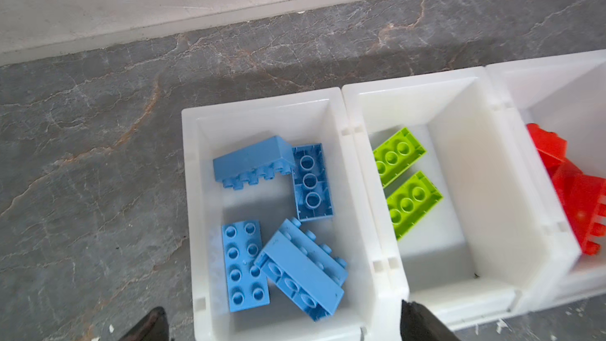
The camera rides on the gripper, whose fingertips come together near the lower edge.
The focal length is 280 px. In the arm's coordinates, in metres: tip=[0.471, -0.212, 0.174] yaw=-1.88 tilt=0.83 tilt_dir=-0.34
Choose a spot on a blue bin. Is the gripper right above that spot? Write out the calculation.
Blue bin: pixel (192, 206)
Where the gripper would land: (280, 299)
Error right in the image ≈ -0.058 m
Error up in the image ≈ 0.058 m
Image right, in the arm's axes = (cos(yaw), sin(yaw)) = (cos(-1.88), sin(-1.88)) = (-0.304, -0.953)
Image up, in the arm's axes = (-sin(yaw), cos(yaw)) = (0.953, -0.304)
Move = error right * image right + error up * image up = -0.058 * (-0.304, -0.953) + 0.058 * (0.953, -0.304) = (0.073, 0.038) m
Goal = tip + move = (0.471, -0.212) + (0.073, 0.038) = (0.544, -0.174) m
Distance to move = sqrt(0.073^2 + 0.038^2) = 0.082 m
Lined up (within 0.02 m)? 0.082 >= 0.02, so no
